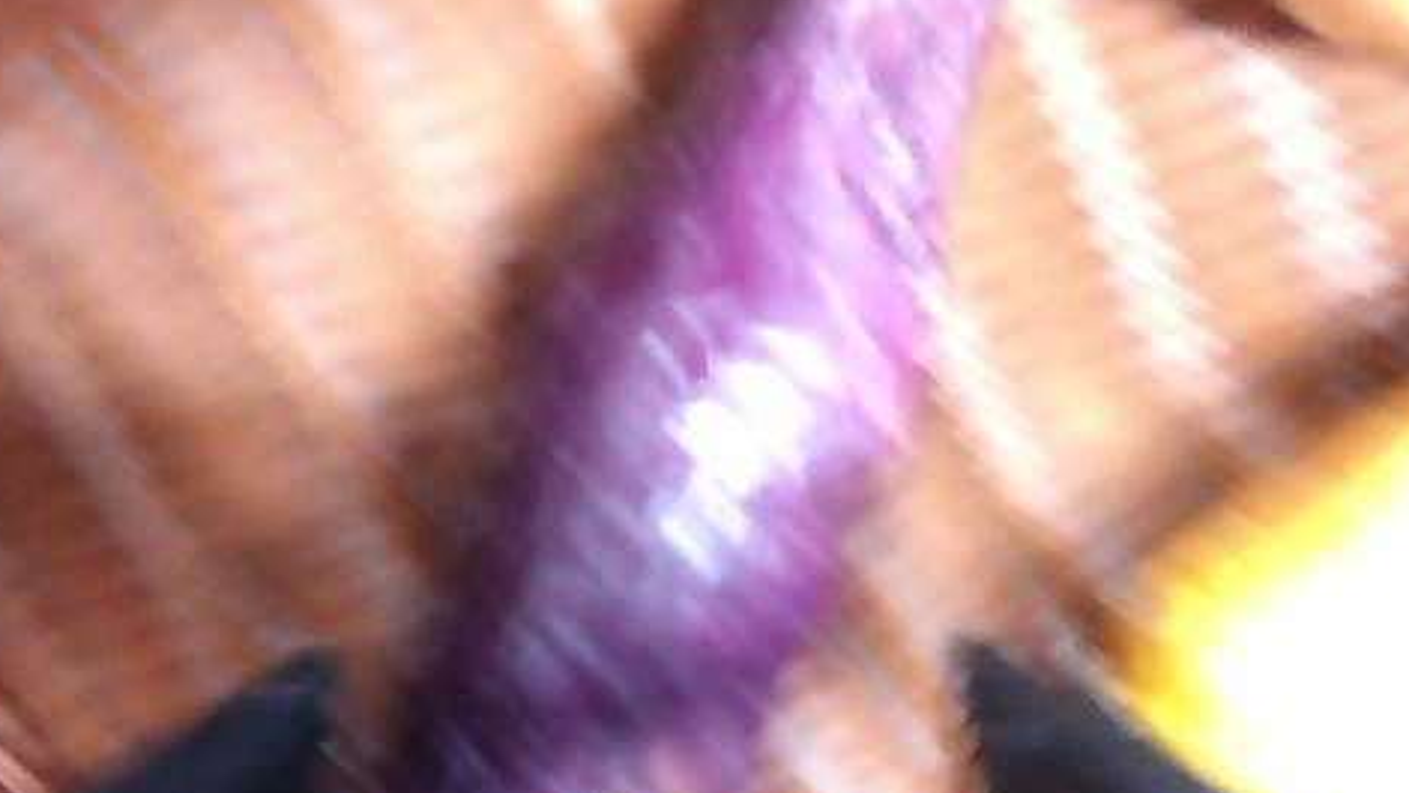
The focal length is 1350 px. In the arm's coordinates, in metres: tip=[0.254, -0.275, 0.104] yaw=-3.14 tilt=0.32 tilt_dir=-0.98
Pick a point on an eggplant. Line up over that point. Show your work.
Eggplant: pixel (716, 441)
Where the gripper would land: (665, 654)
Offset right in the image ≈ 0.005 m
Offset up in the image ≈ 0.022 m
Image right, in the arm's axes = (cos(yaw), sin(yaw)) = (cos(-3.14), sin(-3.14)) = (-1.000, -0.002)
Image up, in the arm's axes = (-sin(yaw), cos(yaw)) = (0.002, -1.000)
Move = offset right × image right + offset up × image up = 0.005 × (-1.000, -0.002) + 0.022 × (0.002, -1.000) = (-0.005, -0.022) m
New position = tip + move = (0.254, -0.275) + (-0.005, -0.022) = (0.249, -0.297) m
Length of the move = √((-0.005)² + (-0.022)²) = 0.023 m
Lined up before the move (within 0.02 m)? 0.023 ≥ 0.02, so no
